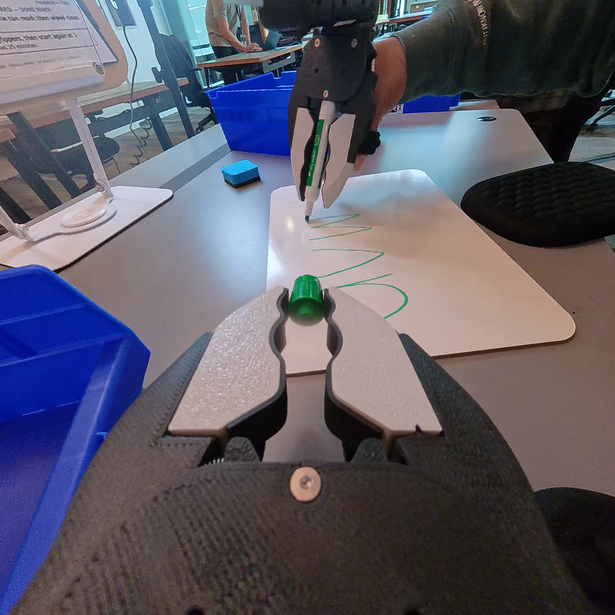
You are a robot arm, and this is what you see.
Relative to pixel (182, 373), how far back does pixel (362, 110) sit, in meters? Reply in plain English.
Depth difference is 0.17 m.
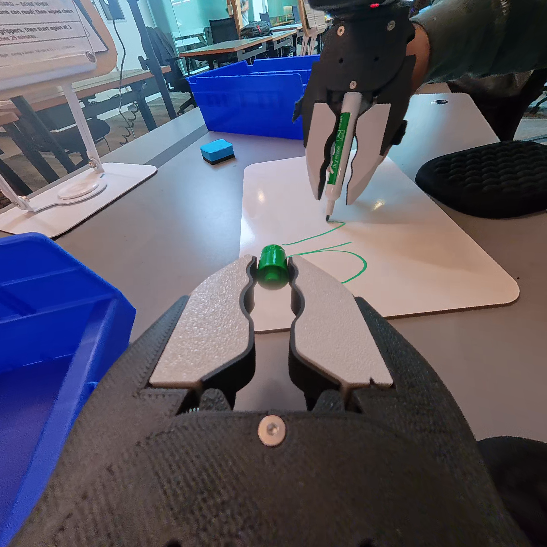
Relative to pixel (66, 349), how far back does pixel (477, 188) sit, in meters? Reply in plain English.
Depth difference is 0.07 m.
